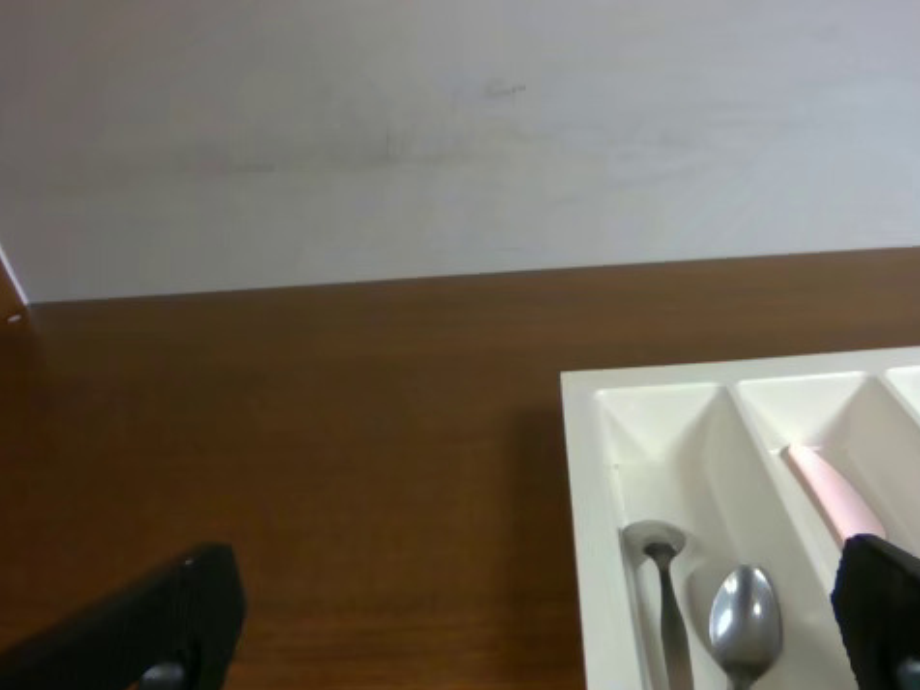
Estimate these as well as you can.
In your own frame, how far and which ways do you need to move to touch the spoon located at column 745, row 617? A rough figure will do. Spell it out. Eighty-two millimetres to the right, one hundred thirty-seven millimetres down and one hundred ten millimetres forward
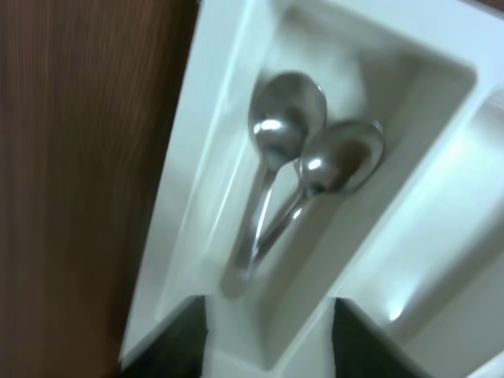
In your own frame, how far and which ways do you need to move to touch the spoon located at column 342, row 153? A rough figure will do. Spell it out. Forty-three millimetres to the right, nine millimetres up and one hundred ten millimetres forward
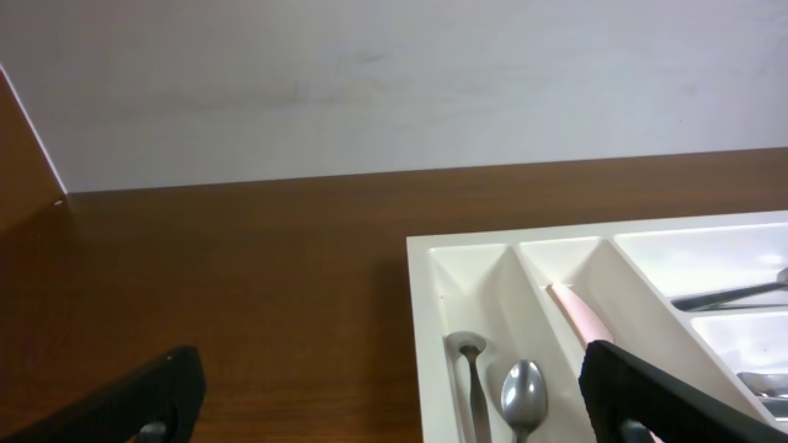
In your own frame, how far and which ways do you need to move to touch the spoon located at column 523, row 394? A rough figure will do. Spell it out. Eighty-two millimetres to the right, one hundred thirty-eight millimetres down and one hundred nine millimetres forward
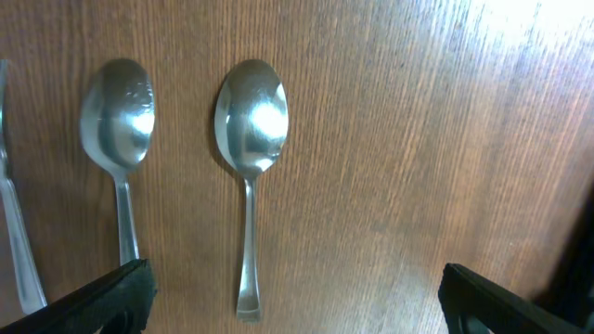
In your own frame, how far and which ways do you need to move to touch the spoon located at column 252, row 110? A rough figure will do. Spell it out. Twenty-four millimetres to the left, twenty-nine millimetres up and ninety-four millimetres forward
